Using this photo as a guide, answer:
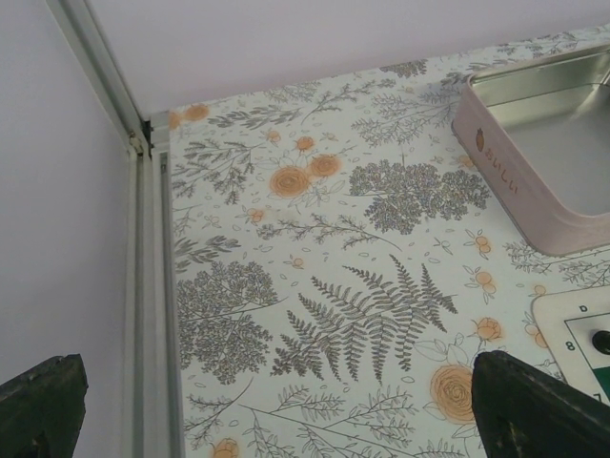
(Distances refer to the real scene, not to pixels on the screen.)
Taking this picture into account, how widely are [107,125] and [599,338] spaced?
1.662ft

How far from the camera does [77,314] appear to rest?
1.012ft

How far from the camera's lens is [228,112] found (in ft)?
1.58

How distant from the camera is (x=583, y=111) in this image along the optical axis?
1.514 feet

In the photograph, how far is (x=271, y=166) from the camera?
1.420ft

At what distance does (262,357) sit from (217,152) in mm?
231

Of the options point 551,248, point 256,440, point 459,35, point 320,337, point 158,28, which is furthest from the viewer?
point 459,35

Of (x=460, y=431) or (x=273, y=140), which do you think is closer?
(x=460, y=431)

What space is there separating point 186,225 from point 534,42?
477 mm

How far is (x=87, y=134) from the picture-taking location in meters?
0.40

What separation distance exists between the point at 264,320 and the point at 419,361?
12.4 centimetres

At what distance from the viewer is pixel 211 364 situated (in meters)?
0.32

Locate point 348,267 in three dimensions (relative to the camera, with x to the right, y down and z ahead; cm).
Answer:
(3.7, 3.4, 36.5)

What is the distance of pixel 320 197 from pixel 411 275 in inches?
4.48

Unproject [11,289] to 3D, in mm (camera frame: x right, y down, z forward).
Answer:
(-179, 37, 235)

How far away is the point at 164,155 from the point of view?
46.5cm

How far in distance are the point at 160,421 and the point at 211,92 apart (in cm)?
37.3

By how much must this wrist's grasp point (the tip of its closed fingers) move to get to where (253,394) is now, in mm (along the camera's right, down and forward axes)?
(-33, 90, 213)

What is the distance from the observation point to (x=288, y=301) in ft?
1.15

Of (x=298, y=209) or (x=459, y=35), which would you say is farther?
(x=459, y=35)

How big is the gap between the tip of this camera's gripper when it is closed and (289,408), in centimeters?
22.9

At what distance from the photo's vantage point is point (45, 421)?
76mm

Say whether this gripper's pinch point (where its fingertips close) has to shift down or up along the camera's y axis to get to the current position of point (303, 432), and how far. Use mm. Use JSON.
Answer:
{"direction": "down", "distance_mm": 110}

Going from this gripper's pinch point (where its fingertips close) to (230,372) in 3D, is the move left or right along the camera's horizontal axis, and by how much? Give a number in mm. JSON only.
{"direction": "left", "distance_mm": 52}

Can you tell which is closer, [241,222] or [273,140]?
[241,222]

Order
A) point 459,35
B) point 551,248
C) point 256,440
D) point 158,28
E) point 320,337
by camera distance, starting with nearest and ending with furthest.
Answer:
point 256,440 < point 320,337 < point 551,248 < point 158,28 < point 459,35

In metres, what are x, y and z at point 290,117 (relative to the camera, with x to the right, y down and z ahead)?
(-0.018, -0.127, 0.473)
